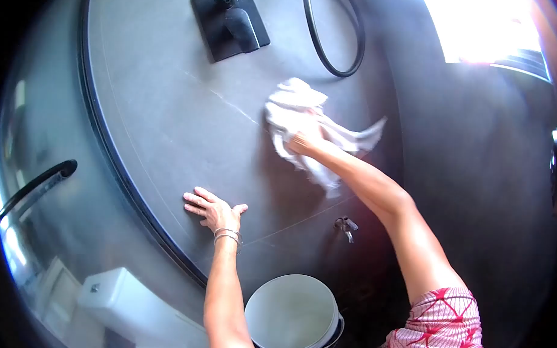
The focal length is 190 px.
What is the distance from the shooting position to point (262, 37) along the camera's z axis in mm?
332

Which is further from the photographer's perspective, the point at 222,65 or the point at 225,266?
the point at 222,65

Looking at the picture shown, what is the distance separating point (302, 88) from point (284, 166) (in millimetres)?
197

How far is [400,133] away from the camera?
20.12 inches

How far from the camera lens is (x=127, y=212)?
0.380m

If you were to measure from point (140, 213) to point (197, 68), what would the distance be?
1.271ft

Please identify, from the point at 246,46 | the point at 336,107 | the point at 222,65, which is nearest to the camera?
the point at 246,46

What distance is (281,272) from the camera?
1.975 ft

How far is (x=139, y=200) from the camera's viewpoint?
0.385 m

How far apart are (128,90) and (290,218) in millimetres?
555

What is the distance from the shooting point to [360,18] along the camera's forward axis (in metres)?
0.343

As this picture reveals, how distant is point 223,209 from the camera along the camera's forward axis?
15.86 inches

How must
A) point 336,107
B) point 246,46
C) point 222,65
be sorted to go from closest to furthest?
point 246,46, point 222,65, point 336,107

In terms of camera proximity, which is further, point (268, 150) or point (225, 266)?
point (268, 150)

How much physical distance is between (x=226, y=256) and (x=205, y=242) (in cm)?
20.9

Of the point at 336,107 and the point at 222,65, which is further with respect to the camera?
the point at 336,107

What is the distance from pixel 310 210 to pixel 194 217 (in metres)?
0.328

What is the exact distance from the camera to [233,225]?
382 millimetres

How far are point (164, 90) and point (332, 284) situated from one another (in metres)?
0.877

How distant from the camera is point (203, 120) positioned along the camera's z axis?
38.2 cm

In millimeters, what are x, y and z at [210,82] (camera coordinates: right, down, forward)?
(-149, -199, 355)

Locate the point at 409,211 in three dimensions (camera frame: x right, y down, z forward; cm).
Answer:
(20.5, 5.9, 23.5)

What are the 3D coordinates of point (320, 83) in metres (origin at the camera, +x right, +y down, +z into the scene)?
(0.100, -0.219, 0.404)
